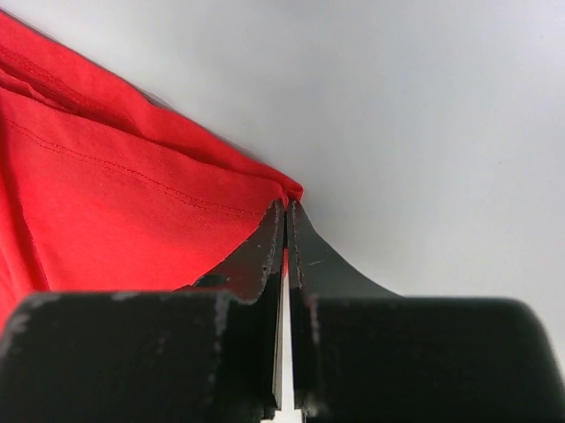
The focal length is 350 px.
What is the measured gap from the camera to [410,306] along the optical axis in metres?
0.04

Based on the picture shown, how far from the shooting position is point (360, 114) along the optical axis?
131 mm

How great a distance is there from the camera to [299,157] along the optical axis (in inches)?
5.64

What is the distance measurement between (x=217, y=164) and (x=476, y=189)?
4.17 inches

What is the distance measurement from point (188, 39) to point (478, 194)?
0.422 ft

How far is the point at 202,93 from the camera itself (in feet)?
0.48

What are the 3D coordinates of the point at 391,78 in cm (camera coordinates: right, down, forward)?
(3.7, -4.8, 12.3)

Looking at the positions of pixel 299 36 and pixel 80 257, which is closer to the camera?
pixel 299 36

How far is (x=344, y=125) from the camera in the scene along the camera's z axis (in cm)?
13.4

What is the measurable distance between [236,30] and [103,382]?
0.13 meters

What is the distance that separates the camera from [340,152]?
0.454 feet

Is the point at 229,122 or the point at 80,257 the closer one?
the point at 229,122

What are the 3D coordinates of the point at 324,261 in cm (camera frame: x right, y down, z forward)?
(1.0, 1.2, 8.8)

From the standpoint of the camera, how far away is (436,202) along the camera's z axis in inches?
5.38

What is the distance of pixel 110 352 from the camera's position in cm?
3.4

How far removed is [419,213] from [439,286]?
3.7 cm

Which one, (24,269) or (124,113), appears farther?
(24,269)
